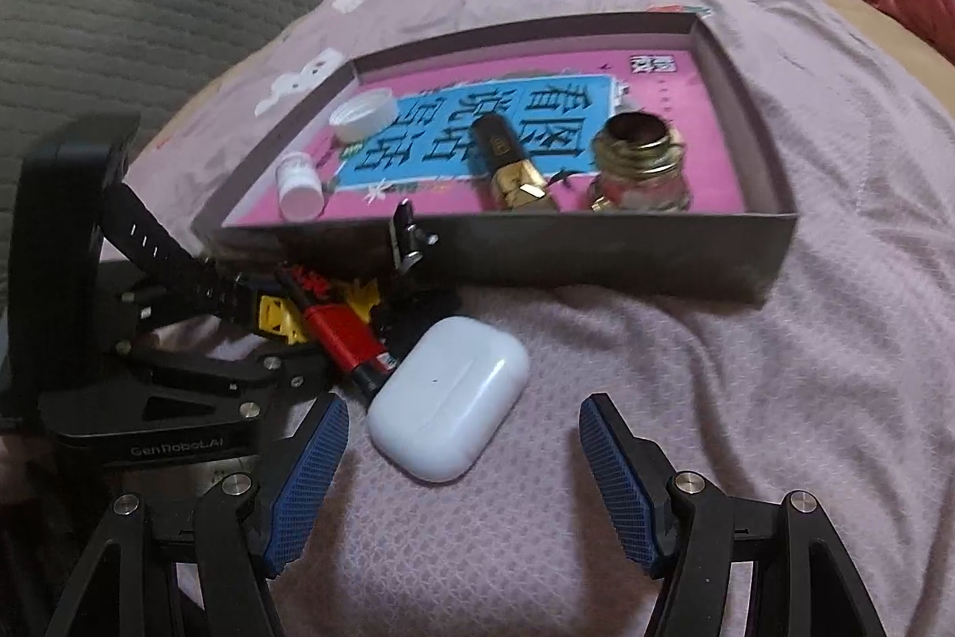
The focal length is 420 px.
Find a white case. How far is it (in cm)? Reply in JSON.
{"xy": [442, 405], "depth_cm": 13.1}
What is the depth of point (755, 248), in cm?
10.9
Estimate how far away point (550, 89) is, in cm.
24.1
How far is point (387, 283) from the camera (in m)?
0.180
